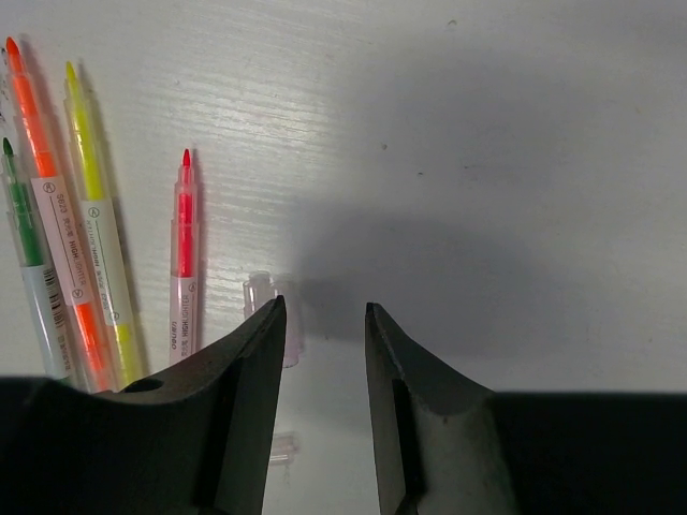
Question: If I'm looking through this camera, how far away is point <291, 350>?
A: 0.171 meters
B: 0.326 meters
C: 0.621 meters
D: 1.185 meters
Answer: A

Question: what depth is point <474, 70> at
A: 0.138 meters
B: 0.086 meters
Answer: A

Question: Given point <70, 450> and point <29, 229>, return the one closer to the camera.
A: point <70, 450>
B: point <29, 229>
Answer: A

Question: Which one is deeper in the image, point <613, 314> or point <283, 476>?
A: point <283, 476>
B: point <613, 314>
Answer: A

